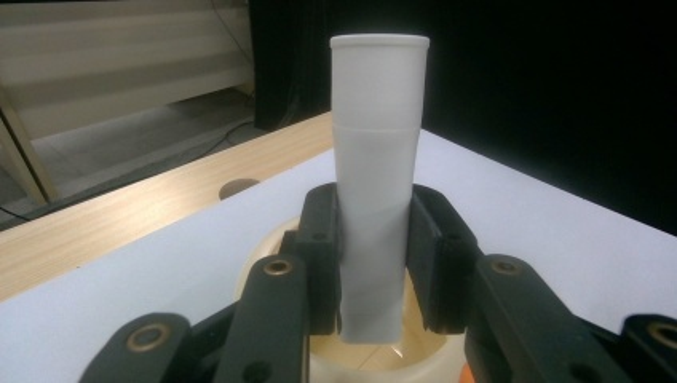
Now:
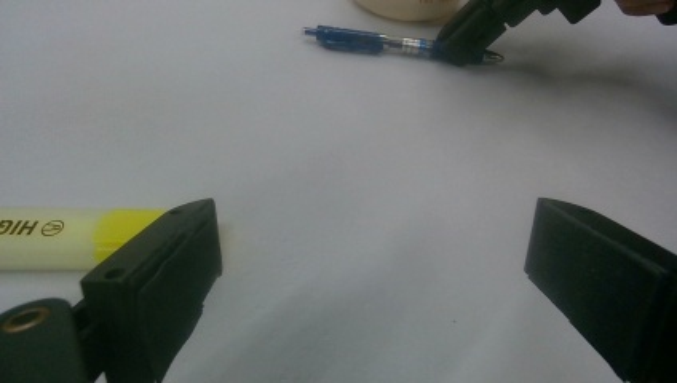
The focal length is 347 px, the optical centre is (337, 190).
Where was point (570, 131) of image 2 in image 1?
out of view
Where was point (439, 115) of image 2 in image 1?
out of view
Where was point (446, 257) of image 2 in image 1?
out of view
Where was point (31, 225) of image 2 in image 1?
out of view
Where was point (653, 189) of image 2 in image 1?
out of view
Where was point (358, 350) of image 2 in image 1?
out of view
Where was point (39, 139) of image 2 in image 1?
out of view
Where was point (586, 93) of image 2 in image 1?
out of view
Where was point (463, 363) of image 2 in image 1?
out of view
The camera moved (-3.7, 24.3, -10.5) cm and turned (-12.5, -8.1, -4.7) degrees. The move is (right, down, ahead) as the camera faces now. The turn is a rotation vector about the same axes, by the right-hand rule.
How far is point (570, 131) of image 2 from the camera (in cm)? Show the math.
In image 1: out of view, so can't triangulate
Estimated depth ≈ 21.0 cm
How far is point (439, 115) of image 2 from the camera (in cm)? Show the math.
In image 1: out of view, so can't triangulate
Estimated depth ≈ 21.1 cm
